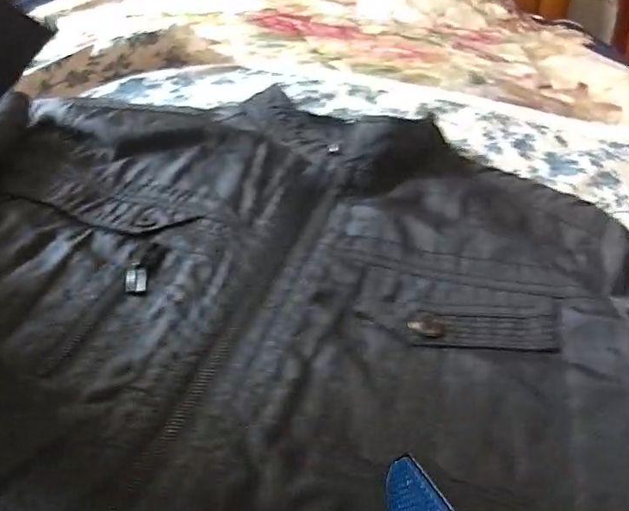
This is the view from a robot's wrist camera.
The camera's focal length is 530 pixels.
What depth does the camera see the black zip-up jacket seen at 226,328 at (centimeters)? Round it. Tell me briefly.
Depth: 25 cm.
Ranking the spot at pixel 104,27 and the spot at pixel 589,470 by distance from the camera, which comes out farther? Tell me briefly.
The spot at pixel 104,27, by depth.
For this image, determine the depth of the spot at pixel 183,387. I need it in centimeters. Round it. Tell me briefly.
21 cm from the camera.
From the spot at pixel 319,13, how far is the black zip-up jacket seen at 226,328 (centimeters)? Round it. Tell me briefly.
Close to 97 cm.
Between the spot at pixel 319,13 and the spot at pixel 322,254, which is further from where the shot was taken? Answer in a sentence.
I'd go with the spot at pixel 319,13.
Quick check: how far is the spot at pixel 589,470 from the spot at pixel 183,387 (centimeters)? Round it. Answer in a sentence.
It comes to 18 cm.
